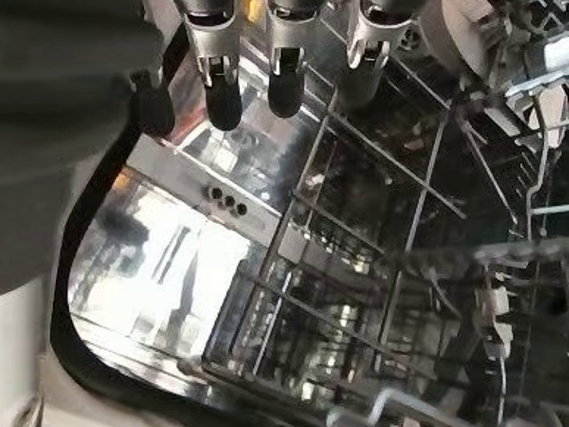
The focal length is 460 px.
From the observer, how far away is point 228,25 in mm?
146

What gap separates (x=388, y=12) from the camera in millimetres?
130

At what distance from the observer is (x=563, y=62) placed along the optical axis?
29.2 cm

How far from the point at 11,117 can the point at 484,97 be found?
293mm

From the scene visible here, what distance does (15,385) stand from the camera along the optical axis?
0.212 ft

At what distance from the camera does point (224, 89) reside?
171 millimetres

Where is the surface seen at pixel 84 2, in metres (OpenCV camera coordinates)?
(-0.022, -0.023, 0.050)

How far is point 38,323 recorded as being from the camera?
65mm

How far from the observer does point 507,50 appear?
0.305 m

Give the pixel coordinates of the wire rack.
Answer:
(481,306)

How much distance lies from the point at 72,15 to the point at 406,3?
9.4cm

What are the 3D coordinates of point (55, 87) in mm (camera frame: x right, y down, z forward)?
(-26, -14, 51)

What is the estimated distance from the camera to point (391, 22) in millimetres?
138

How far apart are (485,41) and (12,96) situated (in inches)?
12.41
